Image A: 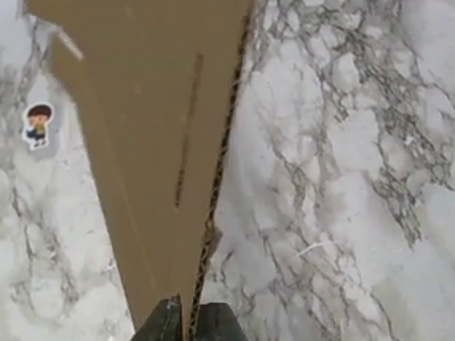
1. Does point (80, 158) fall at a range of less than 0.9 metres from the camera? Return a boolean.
true
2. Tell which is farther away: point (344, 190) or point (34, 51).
point (34, 51)
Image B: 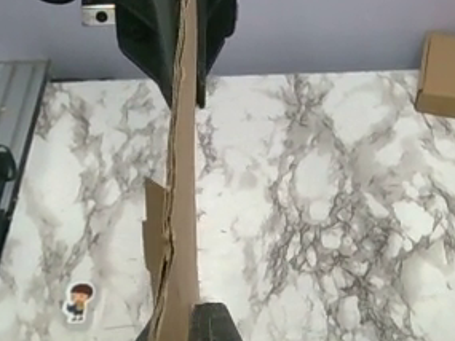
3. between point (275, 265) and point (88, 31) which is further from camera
point (88, 31)
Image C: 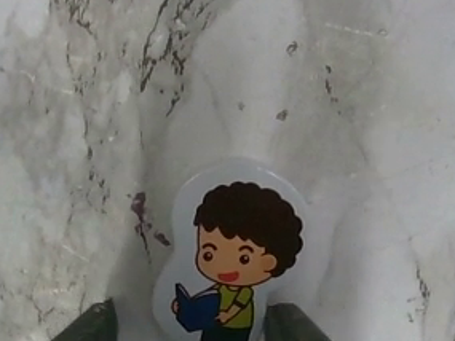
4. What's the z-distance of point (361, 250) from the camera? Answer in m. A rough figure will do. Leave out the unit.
0.15
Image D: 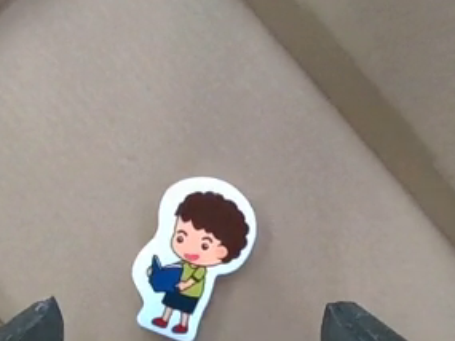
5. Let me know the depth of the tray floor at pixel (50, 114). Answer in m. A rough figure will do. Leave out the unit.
0.21
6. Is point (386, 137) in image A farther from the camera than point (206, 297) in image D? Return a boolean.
true
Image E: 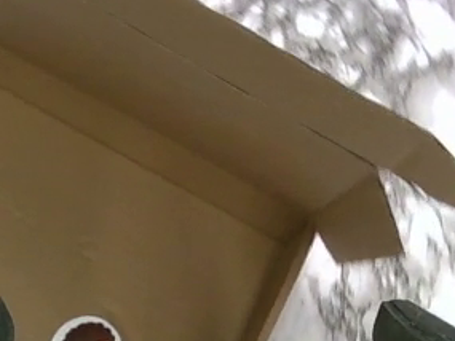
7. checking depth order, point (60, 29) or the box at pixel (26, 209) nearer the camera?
point (60, 29)
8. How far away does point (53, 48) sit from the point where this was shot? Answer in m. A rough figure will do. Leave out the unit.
0.28
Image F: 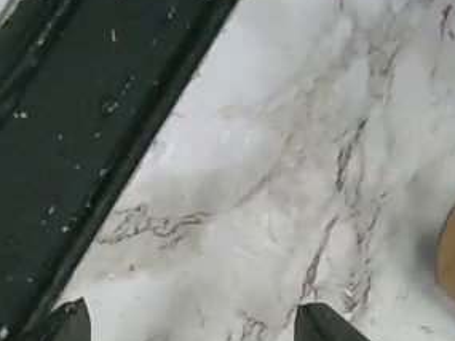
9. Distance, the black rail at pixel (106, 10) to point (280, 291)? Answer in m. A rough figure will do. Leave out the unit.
0.12
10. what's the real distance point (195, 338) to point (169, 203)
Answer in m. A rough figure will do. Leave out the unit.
0.05
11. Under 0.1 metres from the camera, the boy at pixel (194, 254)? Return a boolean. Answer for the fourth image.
false
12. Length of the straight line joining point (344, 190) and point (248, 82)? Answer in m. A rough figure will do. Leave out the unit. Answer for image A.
0.13
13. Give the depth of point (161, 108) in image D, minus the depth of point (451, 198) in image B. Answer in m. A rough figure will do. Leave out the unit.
-0.51
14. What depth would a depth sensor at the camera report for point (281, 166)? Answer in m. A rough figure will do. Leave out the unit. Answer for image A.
0.51
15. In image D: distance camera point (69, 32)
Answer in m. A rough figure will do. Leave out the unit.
0.21
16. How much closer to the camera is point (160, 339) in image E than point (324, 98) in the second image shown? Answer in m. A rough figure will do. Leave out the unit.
0.55
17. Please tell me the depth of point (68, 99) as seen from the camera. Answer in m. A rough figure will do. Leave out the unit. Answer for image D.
0.21
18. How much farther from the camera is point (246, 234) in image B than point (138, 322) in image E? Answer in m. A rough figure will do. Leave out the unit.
0.39
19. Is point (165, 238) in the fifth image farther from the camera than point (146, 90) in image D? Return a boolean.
true
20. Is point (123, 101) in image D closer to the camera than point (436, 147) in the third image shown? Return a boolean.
false
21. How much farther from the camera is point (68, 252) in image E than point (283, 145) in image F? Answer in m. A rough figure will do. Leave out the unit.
0.06
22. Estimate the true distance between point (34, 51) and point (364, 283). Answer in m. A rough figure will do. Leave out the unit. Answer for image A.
0.38
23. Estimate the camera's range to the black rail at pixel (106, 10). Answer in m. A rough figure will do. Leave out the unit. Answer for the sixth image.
0.24
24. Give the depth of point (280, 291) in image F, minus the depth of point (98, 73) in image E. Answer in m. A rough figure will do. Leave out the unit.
-0.04
